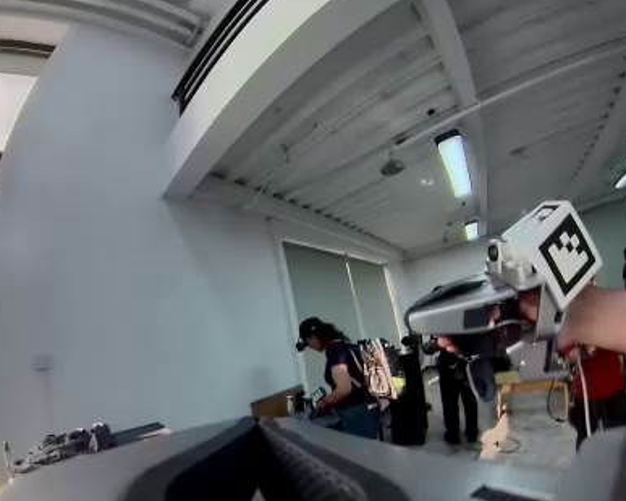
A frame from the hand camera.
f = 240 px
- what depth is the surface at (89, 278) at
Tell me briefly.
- 3.3 feet.
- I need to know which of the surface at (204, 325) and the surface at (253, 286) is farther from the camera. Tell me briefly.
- The surface at (253, 286) is further away.
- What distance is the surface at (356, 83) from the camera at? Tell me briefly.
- 4.9 feet, roughly.
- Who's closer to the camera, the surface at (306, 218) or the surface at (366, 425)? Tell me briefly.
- It's the surface at (366, 425).
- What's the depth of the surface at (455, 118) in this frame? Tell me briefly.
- Roughly 5.6 feet from the viewpoint.
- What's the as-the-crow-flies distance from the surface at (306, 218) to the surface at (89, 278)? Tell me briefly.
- roughly 7.3 feet
